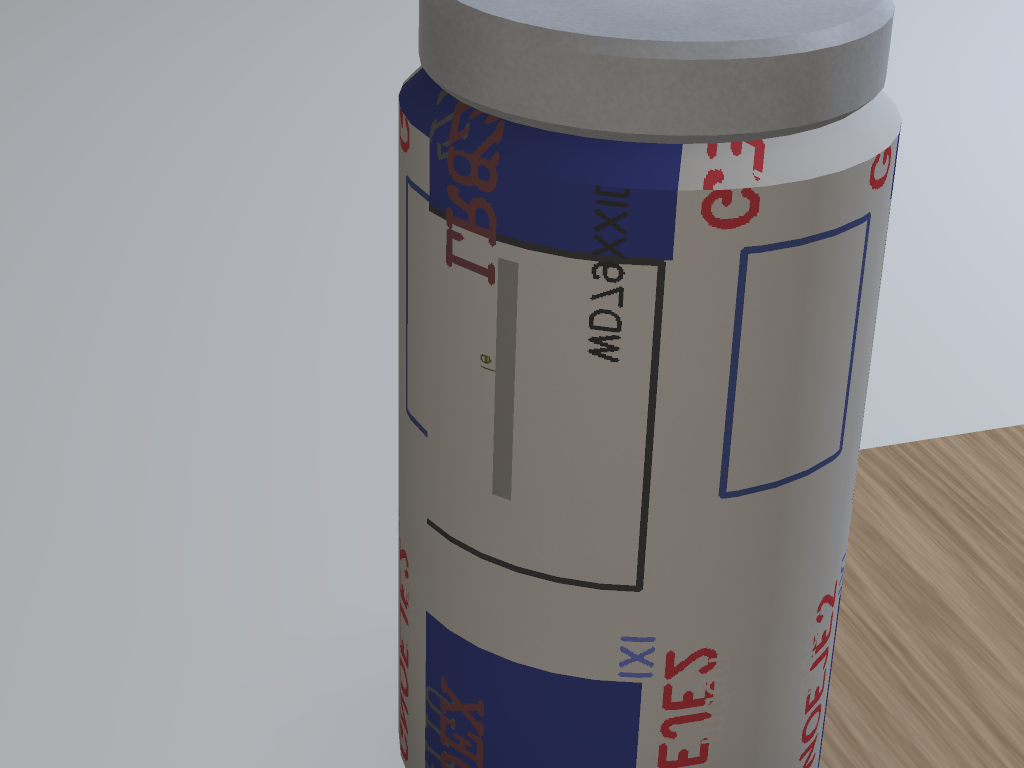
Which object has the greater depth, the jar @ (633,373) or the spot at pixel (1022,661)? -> The spot at pixel (1022,661).
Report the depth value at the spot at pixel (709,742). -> Approximately 0.308 m.
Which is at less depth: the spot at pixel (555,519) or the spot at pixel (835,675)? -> The spot at pixel (555,519).
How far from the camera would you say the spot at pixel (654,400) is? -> Approximately 0.276 m.
